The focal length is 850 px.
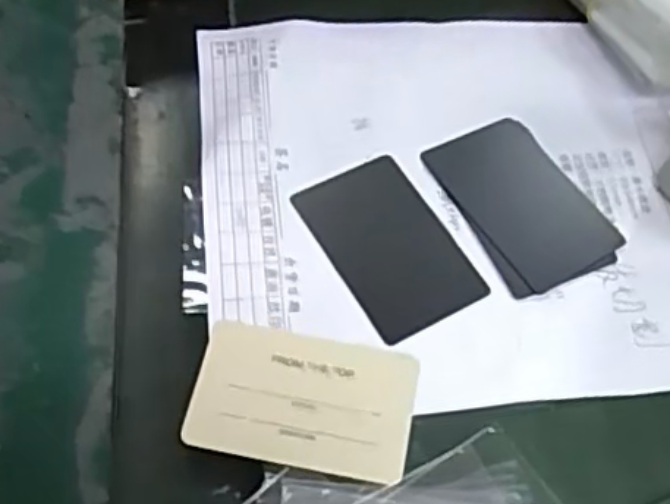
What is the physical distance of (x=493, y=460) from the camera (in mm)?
325

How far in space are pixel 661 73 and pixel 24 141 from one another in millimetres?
1190

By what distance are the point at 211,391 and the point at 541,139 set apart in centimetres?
20.1

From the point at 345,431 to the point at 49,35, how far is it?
53.34 inches

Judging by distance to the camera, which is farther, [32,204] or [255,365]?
[32,204]

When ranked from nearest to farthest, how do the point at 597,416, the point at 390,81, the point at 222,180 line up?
the point at 597,416 → the point at 222,180 → the point at 390,81

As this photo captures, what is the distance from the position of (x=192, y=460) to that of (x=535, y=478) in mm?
131

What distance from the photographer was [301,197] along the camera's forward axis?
38.4 centimetres

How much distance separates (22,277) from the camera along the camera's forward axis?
4.290ft

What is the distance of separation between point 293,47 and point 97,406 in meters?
0.895

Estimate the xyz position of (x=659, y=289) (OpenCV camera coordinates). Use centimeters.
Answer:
(14.3, 1.7, 37.5)

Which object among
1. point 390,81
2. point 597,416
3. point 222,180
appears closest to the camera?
point 597,416

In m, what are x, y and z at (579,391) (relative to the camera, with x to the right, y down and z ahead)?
(0.099, 0.057, 0.344)

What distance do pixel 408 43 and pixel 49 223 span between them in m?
1.022

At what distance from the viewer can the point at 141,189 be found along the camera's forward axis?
15.79 inches

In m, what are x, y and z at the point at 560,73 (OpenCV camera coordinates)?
(0.116, -0.092, 0.437)

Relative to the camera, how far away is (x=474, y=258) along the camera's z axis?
376 mm

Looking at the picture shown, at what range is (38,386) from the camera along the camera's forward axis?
4.135 ft

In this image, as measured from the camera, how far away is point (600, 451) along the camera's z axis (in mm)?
331

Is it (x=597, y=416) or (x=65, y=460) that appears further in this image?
(x=65, y=460)

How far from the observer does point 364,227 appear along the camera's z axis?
0.380 meters

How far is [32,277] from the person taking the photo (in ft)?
4.287

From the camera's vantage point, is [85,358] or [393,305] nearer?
[393,305]
